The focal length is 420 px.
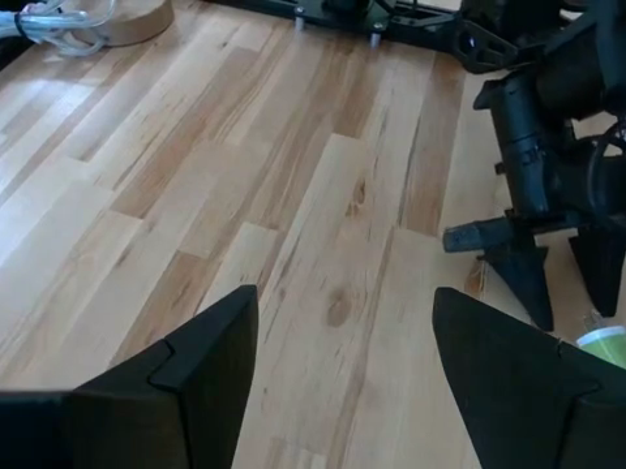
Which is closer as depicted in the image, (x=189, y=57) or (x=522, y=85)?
(x=522, y=85)

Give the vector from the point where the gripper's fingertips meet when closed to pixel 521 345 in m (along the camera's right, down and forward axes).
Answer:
(0.028, -0.001, -0.036)

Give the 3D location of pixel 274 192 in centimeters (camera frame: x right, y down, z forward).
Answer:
(-3.9, -4.2, 42.1)

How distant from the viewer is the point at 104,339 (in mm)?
327

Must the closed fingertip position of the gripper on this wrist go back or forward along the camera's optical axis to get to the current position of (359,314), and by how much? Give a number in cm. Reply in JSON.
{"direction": "forward", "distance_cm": 24.3}

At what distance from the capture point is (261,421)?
0.301m

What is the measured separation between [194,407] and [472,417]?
56 mm

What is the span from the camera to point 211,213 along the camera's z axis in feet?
1.322

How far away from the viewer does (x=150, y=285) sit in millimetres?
356

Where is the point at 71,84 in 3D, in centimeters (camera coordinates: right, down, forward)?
(-28.9, -18.0, 49.6)

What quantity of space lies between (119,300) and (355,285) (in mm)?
199

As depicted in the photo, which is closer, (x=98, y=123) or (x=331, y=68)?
(x=98, y=123)

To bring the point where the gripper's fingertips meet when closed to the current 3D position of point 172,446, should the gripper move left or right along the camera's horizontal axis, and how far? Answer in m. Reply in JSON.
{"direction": "left", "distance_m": 0.027}

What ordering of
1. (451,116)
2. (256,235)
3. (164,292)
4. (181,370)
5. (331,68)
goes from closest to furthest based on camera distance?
(181,370), (164,292), (256,235), (451,116), (331,68)

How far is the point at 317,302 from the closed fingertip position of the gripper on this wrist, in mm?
250

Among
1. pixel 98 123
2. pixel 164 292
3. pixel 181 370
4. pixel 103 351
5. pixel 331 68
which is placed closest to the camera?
pixel 181 370

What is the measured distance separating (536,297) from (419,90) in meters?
0.299

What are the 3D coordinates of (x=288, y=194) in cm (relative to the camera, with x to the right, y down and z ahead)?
(-2.4, -3.9, 42.1)

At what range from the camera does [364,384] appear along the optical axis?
32.0 centimetres

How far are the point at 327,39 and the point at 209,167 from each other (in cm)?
27.8

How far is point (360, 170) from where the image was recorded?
44.6 cm

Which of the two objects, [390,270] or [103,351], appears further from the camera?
[390,270]

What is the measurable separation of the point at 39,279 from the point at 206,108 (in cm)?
25.2

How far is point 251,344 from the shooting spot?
0.323 ft

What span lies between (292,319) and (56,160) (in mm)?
299

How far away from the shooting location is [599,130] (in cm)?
51.2

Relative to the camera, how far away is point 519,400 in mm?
70
